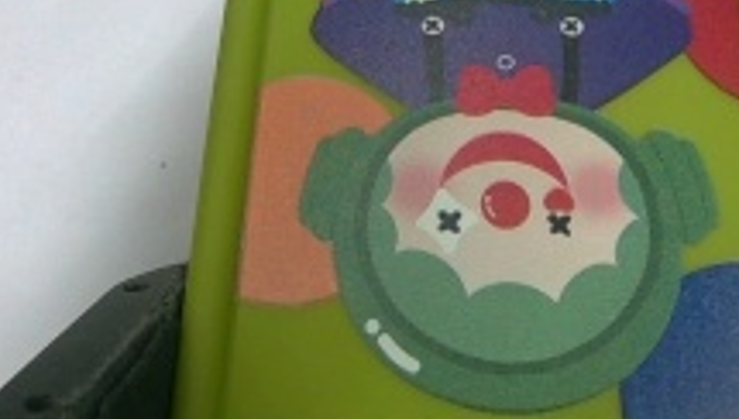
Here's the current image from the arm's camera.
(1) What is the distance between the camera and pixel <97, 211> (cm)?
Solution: 16.5 cm.
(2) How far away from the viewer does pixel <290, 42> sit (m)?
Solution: 0.090 m.
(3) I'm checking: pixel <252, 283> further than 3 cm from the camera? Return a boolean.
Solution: True
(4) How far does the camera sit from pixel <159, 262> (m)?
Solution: 0.159 m.
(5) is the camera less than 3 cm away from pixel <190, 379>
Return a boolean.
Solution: False
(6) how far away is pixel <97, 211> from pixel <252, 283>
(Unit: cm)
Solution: 9.7 cm.
